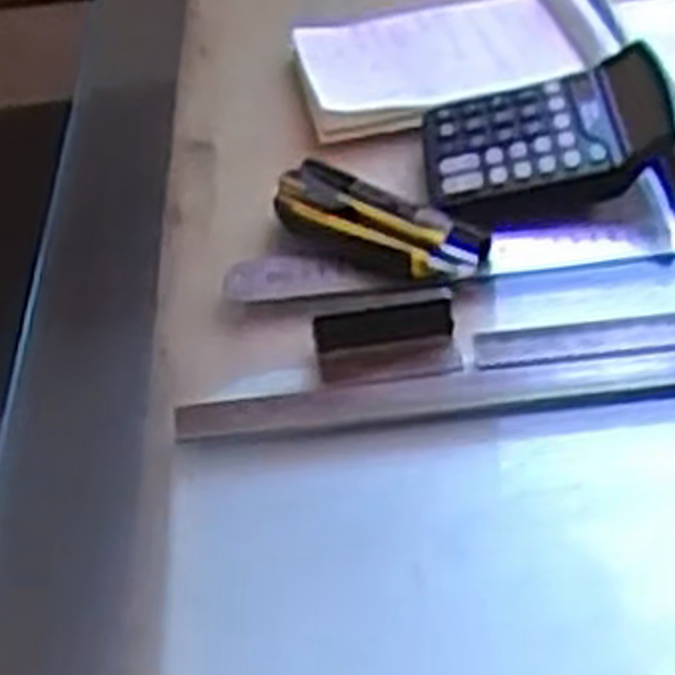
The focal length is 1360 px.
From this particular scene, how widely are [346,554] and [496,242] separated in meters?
0.251

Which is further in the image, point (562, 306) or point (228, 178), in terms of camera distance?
point (228, 178)

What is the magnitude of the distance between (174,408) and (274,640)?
15.5 cm

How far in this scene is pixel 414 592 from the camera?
580 millimetres

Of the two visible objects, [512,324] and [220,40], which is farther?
[220,40]

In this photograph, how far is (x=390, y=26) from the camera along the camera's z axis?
104.9 centimetres

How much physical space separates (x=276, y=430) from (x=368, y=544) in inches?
3.56

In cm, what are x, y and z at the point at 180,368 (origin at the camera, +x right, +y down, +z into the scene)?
(-8.3, 1.6, 71.4)

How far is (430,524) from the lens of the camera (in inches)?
23.78

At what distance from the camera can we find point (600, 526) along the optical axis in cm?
58.7

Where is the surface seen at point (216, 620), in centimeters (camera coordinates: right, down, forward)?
(-5.2, 12.1, 57.3)

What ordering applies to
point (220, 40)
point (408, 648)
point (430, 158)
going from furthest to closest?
point (220, 40)
point (430, 158)
point (408, 648)

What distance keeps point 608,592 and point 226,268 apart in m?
0.314

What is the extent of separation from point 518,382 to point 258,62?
0.446 m

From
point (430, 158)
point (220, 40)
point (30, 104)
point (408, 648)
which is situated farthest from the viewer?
point (30, 104)

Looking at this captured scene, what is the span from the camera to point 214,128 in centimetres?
94.6

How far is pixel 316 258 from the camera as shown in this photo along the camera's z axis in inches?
30.95

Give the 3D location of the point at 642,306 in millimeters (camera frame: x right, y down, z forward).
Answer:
(165, -17, 735)

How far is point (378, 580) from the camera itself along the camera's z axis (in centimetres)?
58.6

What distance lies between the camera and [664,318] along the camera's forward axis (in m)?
0.719

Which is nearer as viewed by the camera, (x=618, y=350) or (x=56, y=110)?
(x=618, y=350)

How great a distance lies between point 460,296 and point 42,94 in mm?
1203

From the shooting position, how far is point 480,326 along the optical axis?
2.352 feet
